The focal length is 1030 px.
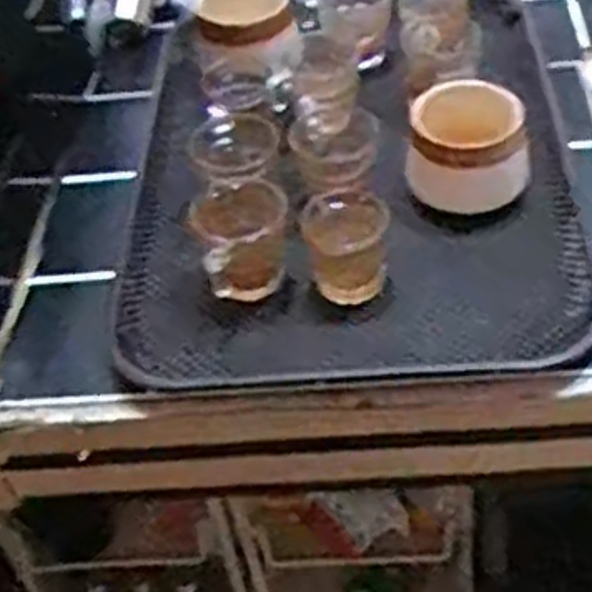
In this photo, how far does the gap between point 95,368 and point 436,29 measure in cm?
34.0

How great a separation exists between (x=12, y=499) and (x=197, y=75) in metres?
0.324

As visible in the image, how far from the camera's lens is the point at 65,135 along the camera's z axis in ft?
2.614

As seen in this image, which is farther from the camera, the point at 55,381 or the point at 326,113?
the point at 326,113

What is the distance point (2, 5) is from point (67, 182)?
0.190 metres

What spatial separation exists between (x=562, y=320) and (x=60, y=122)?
0.411 meters

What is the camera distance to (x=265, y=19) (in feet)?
2.484

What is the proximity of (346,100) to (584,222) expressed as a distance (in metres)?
0.184

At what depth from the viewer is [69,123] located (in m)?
0.795

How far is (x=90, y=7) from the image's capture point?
2.723 ft

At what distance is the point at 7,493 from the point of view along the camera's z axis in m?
0.657

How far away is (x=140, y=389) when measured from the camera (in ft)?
2.004

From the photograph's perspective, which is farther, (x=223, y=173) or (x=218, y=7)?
(x=218, y=7)

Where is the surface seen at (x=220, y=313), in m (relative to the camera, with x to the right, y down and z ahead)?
(-0.045, 0.010, 0.626)

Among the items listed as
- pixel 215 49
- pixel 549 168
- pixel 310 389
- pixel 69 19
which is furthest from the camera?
pixel 69 19

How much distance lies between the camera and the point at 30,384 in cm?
62.3

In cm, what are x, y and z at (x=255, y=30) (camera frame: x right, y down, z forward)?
(-3.1, -19.7, 75.1)

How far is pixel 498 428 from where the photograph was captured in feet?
1.994

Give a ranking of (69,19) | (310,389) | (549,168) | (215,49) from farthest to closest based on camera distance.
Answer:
(69,19) → (215,49) → (549,168) → (310,389)

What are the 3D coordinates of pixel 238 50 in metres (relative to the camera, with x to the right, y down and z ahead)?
(-0.043, -0.180, 0.746)

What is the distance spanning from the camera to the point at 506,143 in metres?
0.640

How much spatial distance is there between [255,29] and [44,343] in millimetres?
280

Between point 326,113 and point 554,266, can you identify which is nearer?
point 554,266
